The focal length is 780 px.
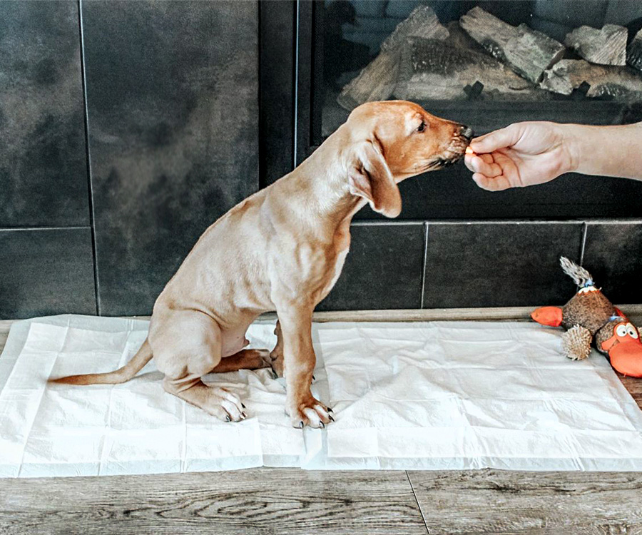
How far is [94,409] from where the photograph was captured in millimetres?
2178

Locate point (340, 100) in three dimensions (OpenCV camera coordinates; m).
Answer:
(0.07, -0.57, 2.69)

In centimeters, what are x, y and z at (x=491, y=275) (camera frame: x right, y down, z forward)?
(64, 3, 293)

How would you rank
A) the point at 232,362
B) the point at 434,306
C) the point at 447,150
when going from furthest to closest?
the point at 434,306 > the point at 232,362 > the point at 447,150

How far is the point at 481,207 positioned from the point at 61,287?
1.53 m

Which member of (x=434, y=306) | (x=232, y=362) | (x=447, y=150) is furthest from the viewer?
(x=434, y=306)

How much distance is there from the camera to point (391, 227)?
282 centimetres

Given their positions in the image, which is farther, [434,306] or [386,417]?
[434,306]

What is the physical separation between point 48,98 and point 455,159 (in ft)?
4.43

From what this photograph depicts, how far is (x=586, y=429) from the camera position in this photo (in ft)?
7.03

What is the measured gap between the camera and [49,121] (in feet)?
8.36

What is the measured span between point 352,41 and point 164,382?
129cm

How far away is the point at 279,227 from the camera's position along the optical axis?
2.08 m

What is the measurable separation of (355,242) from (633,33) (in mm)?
1228

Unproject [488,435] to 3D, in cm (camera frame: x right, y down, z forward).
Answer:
(45, 45, 210)

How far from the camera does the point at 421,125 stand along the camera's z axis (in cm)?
196

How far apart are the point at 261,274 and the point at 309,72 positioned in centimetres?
86

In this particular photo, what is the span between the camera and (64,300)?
9.09 ft

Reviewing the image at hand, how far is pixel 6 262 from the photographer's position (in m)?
2.69

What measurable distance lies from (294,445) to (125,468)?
17.0 inches

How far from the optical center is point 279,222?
2078mm

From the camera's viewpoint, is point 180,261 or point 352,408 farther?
point 180,261

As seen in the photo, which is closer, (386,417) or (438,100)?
(386,417)
